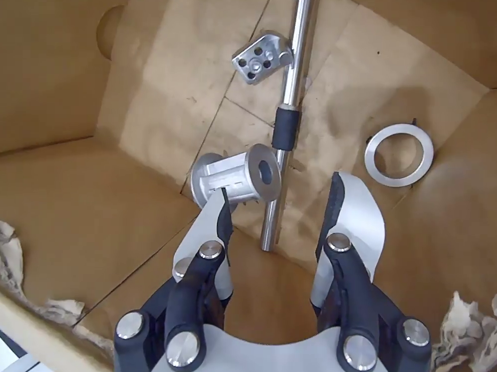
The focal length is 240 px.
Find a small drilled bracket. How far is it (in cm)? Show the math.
Position in the image: (267, 53)
Edge pixels: (237, 71), (288, 41)
Apparent size = √((288 − 237)² + (71 − 41)²) = 59 px
True size ≈ 4.5 cm
Distance = focal length × true size / apparent size = 240 × 4.5 / 59 = 18.3 cm
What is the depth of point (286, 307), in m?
0.205
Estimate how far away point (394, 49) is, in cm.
17.4
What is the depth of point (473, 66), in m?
0.154
